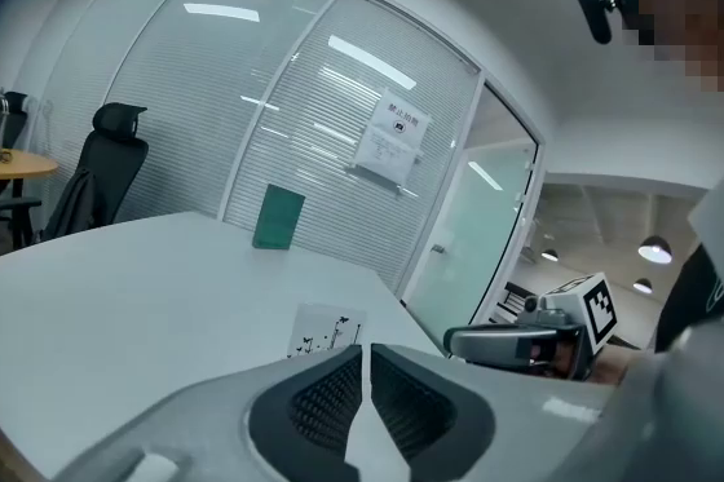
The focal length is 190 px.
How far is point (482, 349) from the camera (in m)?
0.137
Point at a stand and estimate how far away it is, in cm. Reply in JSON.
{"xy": [326, 334], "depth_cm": 23.3}
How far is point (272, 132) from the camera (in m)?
0.827
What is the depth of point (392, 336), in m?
0.487
